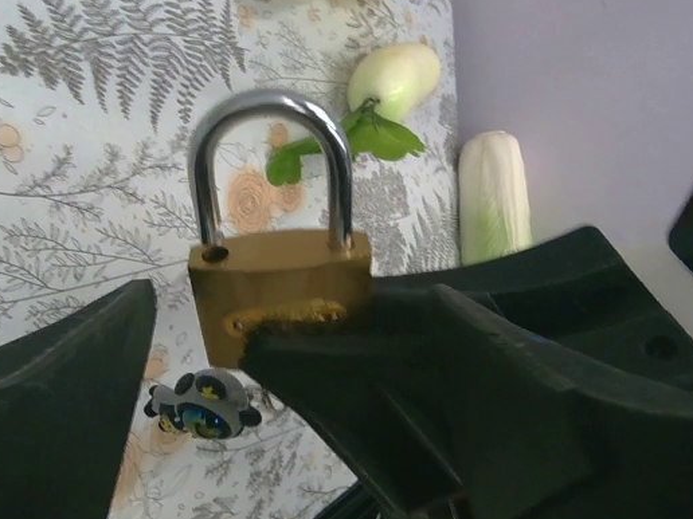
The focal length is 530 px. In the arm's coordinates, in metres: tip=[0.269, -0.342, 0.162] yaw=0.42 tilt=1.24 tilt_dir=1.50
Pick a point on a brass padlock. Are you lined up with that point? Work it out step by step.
Brass padlock: at (298, 275)
Going straight down, the gripper lands at: (288, 296)
Error right in the picture ≈ -0.012 m
Error up in the picture ≈ 0.005 m
Picture right, in the arm's axes = (cos(yaw), sin(yaw)) = (cos(0.42), sin(0.42)) = (0.913, 0.408)
Picture up, in the arm's axes = (-sin(yaw), cos(yaw)) = (-0.408, 0.913)
Move = error right × picture right + error up × picture up = -0.012 × (0.913, 0.408) + 0.005 × (-0.408, 0.913) = (-0.013, 0.000) m
Goal = tip + move = (0.269, -0.342) + (-0.013, 0.000) = (0.256, -0.342) m
Length of the move = √((-0.013)² + 0.000²) = 0.013 m
Lined up (within 0.02 m)? 0.013 < 0.02, so yes
